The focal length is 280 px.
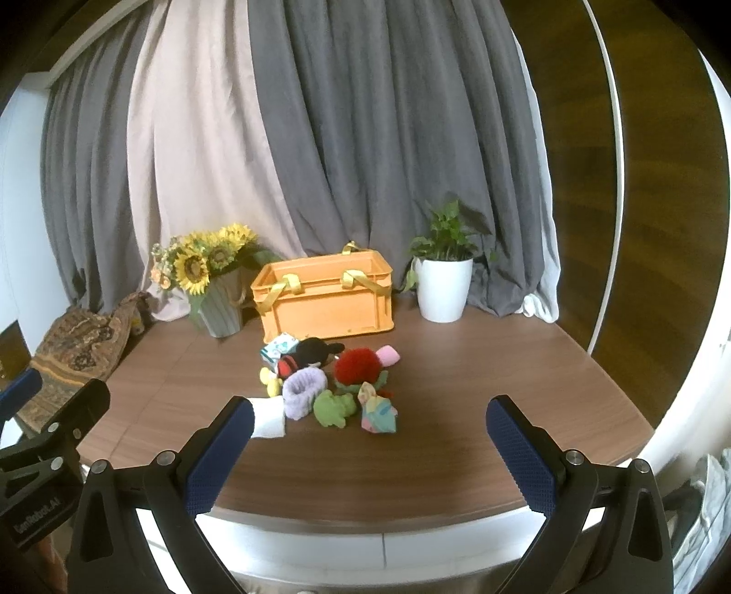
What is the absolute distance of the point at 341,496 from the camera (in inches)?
11.44

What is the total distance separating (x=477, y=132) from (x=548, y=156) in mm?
194

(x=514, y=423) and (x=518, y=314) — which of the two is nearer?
(x=514, y=423)

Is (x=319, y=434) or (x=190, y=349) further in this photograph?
(x=190, y=349)

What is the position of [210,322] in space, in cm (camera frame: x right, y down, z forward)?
(-39.8, 2.2, 62.7)

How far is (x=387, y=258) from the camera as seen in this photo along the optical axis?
73.3 cm

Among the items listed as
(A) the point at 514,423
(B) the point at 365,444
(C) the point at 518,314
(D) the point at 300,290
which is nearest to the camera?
(A) the point at 514,423

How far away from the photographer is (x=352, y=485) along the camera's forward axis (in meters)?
0.306

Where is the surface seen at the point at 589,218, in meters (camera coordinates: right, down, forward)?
(0.465, -0.201, 0.437)

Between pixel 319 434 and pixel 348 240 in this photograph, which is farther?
pixel 348 240

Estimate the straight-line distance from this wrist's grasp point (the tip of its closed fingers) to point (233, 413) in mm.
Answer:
66

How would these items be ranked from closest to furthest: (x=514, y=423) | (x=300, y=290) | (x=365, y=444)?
(x=514, y=423), (x=365, y=444), (x=300, y=290)

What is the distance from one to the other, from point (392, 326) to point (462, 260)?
221mm

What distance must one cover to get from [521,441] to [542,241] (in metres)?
0.674

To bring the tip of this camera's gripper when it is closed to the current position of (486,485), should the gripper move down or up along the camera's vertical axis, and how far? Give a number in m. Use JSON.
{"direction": "down", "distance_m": 0.179}

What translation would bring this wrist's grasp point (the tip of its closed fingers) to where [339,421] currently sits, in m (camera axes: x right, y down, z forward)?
(-0.045, 0.120, 0.255)

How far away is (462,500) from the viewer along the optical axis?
0.887 feet

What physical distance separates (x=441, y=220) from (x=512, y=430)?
2.004 ft

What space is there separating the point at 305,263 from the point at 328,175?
0.236 m

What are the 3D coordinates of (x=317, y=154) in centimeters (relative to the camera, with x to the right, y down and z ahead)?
(-12.7, -38.6, 59.7)

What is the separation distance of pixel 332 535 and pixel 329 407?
0.603 ft

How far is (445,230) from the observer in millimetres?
560

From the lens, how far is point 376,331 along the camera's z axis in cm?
63.6

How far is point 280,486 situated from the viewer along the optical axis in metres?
0.301

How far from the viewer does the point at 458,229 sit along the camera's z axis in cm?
54.8

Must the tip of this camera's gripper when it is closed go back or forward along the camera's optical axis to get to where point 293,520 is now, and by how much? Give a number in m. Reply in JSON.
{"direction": "forward", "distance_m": 0.130}

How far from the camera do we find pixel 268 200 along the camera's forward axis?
683 millimetres
